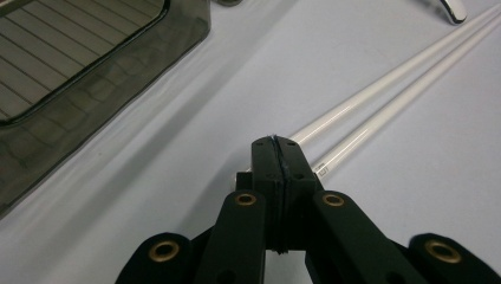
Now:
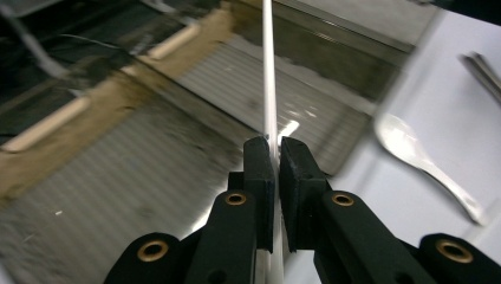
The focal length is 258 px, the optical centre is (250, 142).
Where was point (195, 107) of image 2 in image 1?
out of view
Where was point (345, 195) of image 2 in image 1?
on the gripper
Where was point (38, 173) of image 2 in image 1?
out of view
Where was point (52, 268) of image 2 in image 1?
out of view
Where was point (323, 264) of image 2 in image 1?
on the gripper
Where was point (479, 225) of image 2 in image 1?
[457, 24]
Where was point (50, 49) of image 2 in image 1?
out of view
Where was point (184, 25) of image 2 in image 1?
out of view
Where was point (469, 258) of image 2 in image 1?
on the gripper
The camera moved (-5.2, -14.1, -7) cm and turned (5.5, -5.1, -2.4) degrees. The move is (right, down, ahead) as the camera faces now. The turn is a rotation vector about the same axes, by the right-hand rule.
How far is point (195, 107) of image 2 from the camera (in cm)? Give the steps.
Match in image 1: out of view, so can't triangulate
Depth ≈ 32.2 cm
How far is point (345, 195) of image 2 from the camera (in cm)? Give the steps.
Match in image 1: it moves with the camera, so can't triangulate
Depth ≈ 7.1 cm
